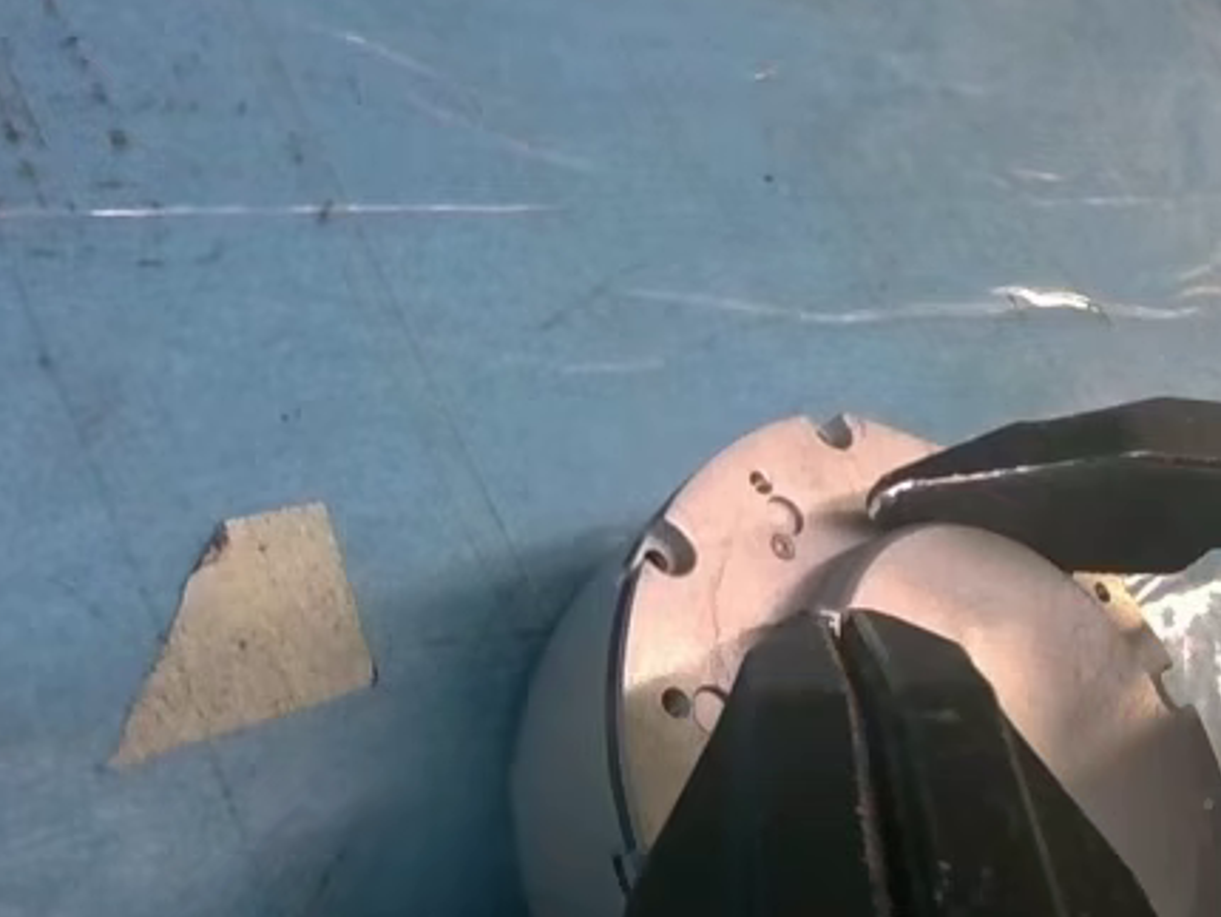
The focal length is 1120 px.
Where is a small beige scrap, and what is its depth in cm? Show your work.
Position in the image: (265, 637)
Opposite edges: (198, 566), (249, 723)
Size in the image = sqrt((249 - 198)**2 + (723 - 566)**2) = 165 px
Real size ~ 1.9 cm
Distance = focal length * real size / size in the image = 1120 * 1.9 / 165 = 12.9 cm
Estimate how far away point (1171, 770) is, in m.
0.131
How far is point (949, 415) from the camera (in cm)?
22.4
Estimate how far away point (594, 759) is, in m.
0.115
